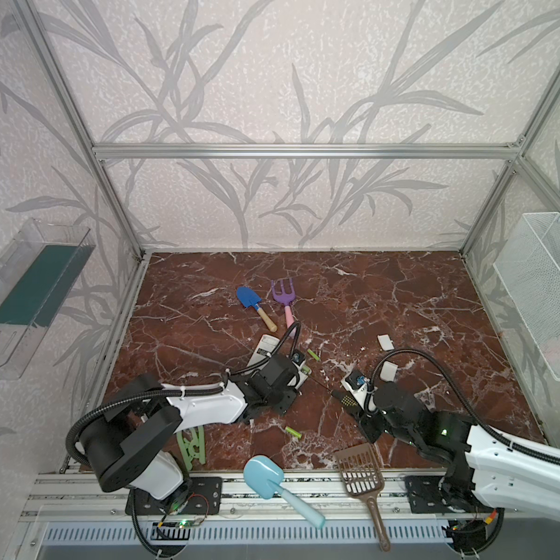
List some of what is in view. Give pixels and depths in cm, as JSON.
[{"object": "blue toy shovel", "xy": [248, 297], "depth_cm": 112.6}, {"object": "brown litter scoop", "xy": [360, 466], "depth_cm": 79.7}]
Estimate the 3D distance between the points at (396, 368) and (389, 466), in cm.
25.0
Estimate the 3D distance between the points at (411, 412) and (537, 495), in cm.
22.3
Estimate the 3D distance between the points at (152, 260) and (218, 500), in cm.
80.7
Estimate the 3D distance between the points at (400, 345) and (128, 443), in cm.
77.9
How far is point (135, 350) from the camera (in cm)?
99.6
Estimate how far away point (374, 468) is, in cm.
79.0
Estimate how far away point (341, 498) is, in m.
0.770
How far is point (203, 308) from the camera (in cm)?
108.9
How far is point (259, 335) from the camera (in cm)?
102.9
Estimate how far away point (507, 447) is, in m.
0.526
